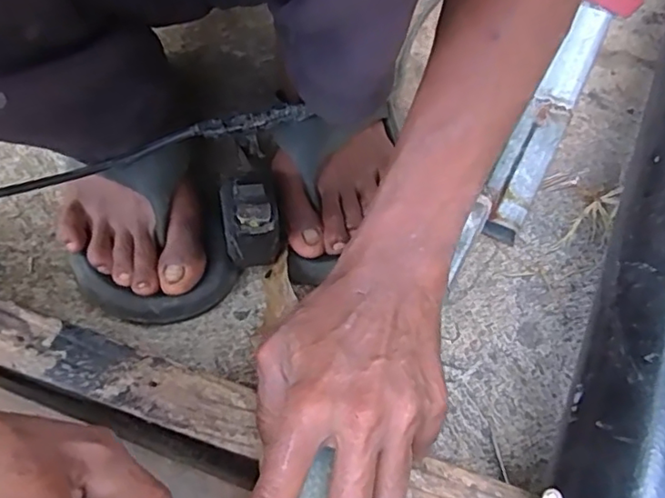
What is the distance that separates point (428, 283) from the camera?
0.289m

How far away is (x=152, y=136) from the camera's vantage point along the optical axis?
400mm

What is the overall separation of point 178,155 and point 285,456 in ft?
0.808

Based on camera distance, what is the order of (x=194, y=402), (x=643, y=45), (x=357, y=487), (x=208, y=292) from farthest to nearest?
(x=643, y=45)
(x=208, y=292)
(x=194, y=402)
(x=357, y=487)

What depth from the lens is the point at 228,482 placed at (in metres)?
0.305

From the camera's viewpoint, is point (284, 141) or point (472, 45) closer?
point (472, 45)

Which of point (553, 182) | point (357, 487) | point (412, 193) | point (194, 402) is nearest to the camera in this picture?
point (357, 487)

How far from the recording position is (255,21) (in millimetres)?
552

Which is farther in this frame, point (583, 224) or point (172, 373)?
point (583, 224)

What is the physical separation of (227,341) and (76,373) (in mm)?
95

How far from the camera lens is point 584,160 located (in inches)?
18.09

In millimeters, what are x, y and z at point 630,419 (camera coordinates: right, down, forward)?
(132, 75, 236)

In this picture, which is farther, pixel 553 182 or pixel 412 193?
pixel 553 182

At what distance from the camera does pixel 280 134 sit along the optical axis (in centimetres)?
41.8

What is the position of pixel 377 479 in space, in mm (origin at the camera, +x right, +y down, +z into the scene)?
(22, 105, 258)

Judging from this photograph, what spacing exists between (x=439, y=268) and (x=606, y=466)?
119mm

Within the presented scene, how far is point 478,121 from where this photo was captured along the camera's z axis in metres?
0.280

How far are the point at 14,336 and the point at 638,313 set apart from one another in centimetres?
34.5

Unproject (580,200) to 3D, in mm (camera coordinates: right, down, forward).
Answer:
(201, -39, 439)

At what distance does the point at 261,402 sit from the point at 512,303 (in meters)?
0.201

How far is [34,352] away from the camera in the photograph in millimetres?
356

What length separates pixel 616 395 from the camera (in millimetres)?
246

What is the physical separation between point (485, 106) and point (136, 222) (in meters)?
0.253
